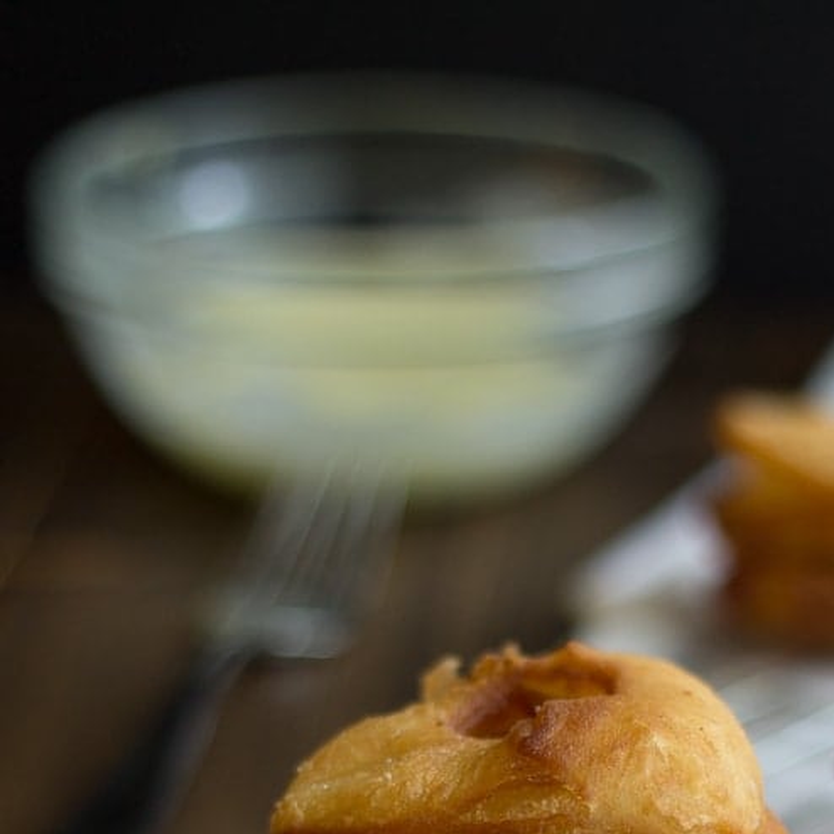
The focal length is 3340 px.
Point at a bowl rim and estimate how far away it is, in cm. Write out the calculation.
Pixel: (377, 110)
Opposite edges: (31, 164), (706, 152)
Span in the image = √((706 − 31)² + (164 − 152)²) = 675 px
True span ≈ 15.6 cm
Distance = focal length × true span / span in the image = 3340 × 15.6 / 675 = 77.2 cm
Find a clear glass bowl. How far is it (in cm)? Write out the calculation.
Pixel: (373, 270)
Opposite edges: (34, 264), (709, 276)
Span in the image = √((709 − 34)² + (276 − 264)²) = 675 px
True span ≈ 14.1 cm
Distance = focal length × true span / span in the image = 3340 × 14.1 / 675 = 69.8 cm
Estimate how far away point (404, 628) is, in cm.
64.8
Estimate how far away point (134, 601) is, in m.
0.67
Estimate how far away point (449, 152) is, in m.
0.77
